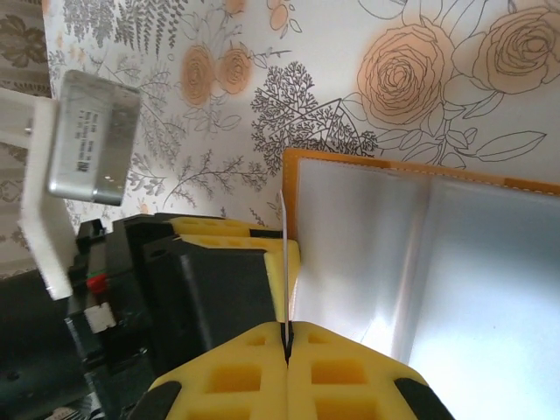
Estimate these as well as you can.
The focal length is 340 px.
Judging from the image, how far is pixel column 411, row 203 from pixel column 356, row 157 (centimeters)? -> 3.3 cm
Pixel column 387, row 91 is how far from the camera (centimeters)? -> 14.3 cm
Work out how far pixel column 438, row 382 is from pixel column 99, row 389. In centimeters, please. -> 13.1 cm
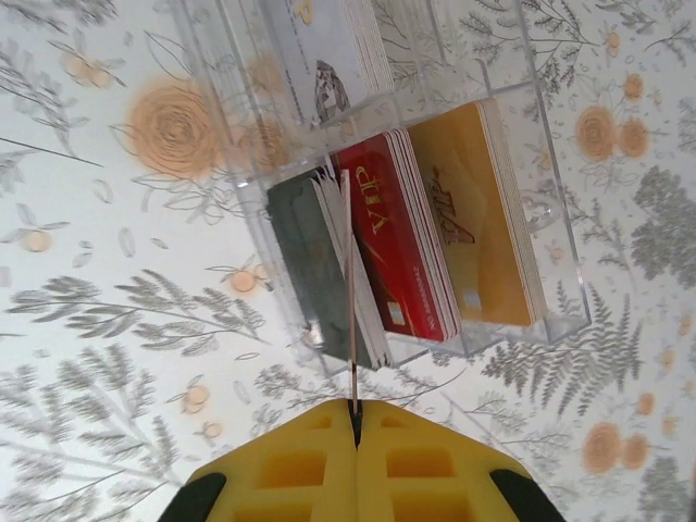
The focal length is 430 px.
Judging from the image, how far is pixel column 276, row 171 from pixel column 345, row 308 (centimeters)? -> 8.4 cm
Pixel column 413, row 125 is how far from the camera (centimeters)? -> 16.9 cm
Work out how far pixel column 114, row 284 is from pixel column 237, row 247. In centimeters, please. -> 5.8 cm
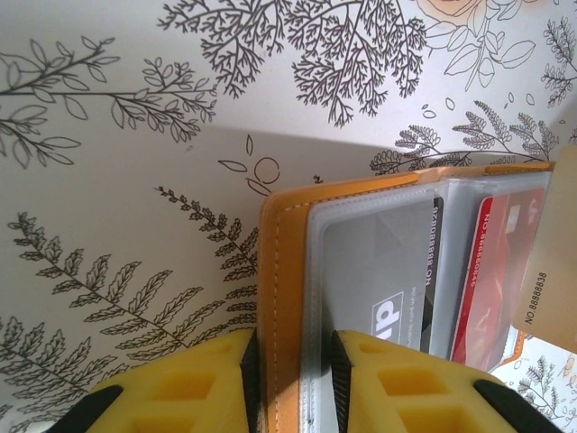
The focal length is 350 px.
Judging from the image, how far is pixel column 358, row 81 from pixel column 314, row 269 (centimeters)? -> 5.6 cm
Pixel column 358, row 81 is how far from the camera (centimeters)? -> 10.2 cm
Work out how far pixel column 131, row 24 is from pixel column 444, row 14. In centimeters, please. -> 9.4 cm
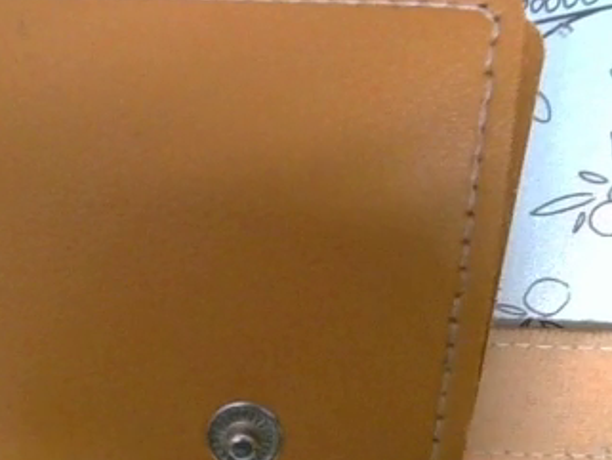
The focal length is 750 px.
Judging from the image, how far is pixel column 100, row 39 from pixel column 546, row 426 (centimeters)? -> 8.1 cm
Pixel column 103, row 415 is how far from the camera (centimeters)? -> 8.5 cm
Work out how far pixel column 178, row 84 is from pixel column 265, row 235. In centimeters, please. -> 1.8 cm
